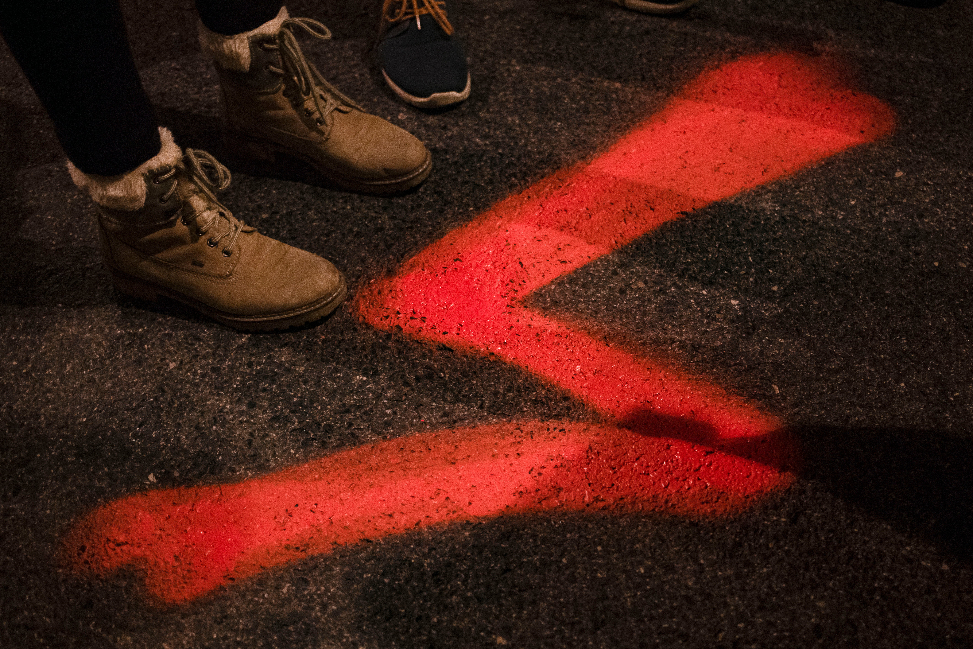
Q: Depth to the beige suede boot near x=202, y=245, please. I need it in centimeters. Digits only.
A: 79.7
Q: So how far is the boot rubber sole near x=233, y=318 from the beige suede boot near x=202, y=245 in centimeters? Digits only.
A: 9.1
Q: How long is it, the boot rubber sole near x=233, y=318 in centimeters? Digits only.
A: 25.9
